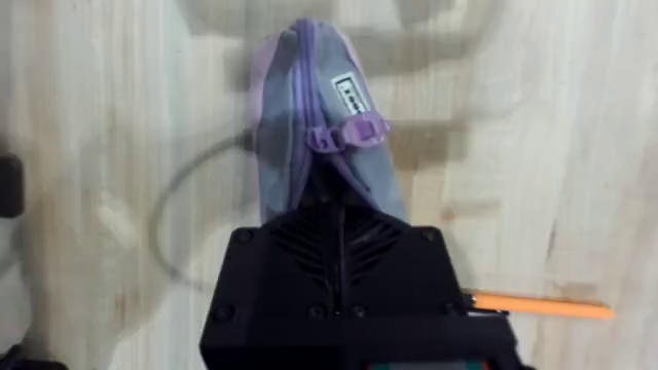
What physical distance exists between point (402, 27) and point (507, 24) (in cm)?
7.5

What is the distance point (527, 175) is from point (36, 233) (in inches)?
15.11

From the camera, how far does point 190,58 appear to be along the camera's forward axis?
0.891 ft

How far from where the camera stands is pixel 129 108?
27.8 cm

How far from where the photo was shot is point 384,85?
275mm

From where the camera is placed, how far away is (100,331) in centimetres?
31.0

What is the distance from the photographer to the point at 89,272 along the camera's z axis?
30.1 cm

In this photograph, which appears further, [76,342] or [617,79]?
[76,342]

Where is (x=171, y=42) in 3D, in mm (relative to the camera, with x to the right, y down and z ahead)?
(-116, -99, 270)

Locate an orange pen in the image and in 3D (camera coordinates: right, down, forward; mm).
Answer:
(540, 306), at (163, 100, 296)

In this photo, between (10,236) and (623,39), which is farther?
(10,236)

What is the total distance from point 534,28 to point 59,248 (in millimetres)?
396

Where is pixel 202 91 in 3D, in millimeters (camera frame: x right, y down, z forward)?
(-96, -64, 276)

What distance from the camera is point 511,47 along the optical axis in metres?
0.270

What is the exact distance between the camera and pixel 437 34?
26.9cm

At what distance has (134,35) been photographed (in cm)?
26.9

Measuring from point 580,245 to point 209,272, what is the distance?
0.964ft
